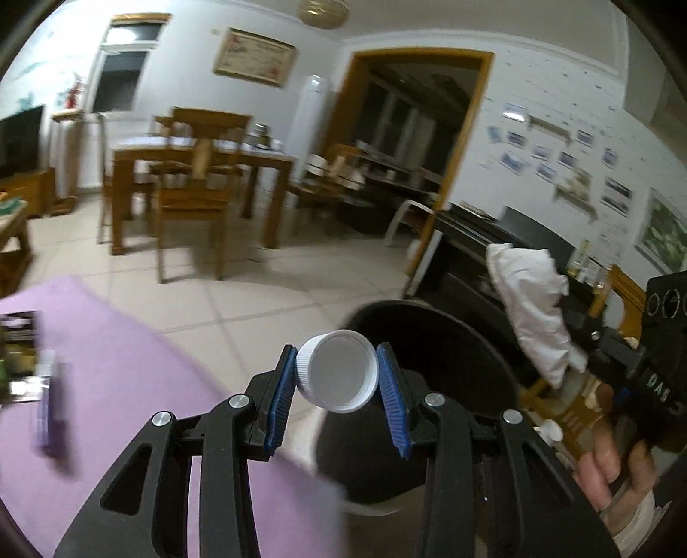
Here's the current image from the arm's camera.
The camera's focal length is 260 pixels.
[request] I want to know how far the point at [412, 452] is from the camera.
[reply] About 0.06 m
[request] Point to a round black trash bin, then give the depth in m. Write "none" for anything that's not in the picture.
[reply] [451, 344], 0.43 m
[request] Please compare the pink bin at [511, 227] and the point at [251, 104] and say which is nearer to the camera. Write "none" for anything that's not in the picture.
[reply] none
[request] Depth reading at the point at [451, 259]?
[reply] About 1.99 m
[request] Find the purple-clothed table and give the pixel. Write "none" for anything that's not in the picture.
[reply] [112, 344]
